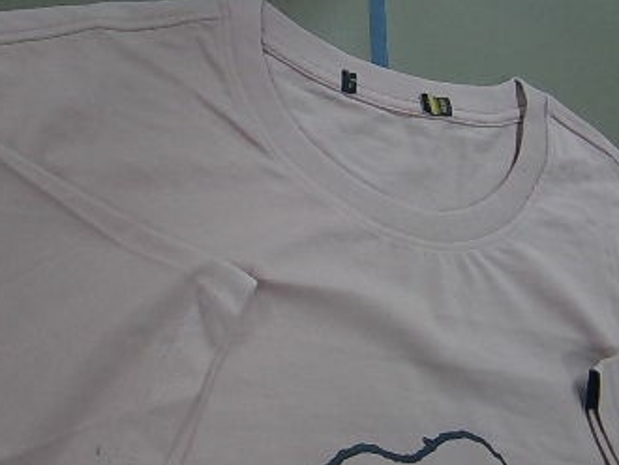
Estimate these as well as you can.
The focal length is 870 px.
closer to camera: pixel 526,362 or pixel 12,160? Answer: Pixel 12,160
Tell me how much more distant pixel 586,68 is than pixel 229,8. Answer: 11.4 cm
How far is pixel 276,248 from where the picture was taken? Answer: 37.7 cm
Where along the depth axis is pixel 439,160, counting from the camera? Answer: 44.0 cm
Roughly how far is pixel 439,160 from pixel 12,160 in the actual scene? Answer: 21.1 cm
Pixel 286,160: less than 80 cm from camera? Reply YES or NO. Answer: YES
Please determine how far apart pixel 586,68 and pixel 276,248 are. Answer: 25.3 cm
